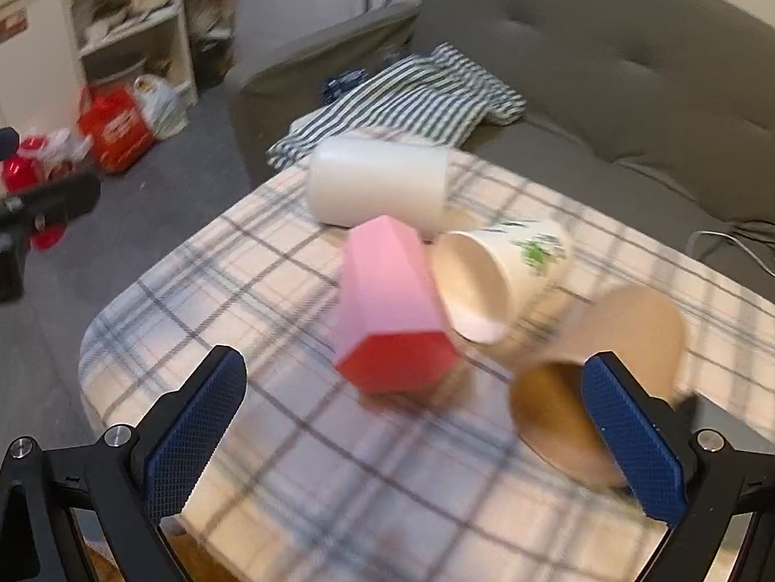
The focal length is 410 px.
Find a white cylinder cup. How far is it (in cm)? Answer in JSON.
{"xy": [380, 184], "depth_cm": 27.1}
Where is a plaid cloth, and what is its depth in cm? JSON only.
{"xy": [298, 457], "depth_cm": 18.7}
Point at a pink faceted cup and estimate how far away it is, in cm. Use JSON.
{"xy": [390, 312], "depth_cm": 19.2}
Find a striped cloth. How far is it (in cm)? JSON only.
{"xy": [416, 96], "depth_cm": 79.7}
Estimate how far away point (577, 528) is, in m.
0.162
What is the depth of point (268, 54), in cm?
76.4
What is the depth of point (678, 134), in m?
0.707
